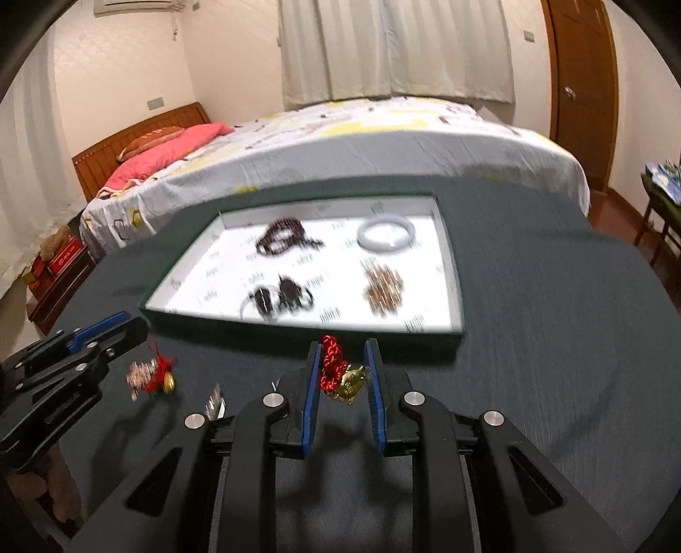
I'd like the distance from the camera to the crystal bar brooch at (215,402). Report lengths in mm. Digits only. 171
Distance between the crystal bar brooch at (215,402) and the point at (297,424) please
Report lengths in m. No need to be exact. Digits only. 0.14
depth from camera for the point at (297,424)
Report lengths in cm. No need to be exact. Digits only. 7
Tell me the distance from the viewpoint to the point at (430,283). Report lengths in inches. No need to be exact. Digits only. 9
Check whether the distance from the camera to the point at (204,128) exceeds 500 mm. Yes
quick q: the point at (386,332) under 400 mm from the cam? Yes
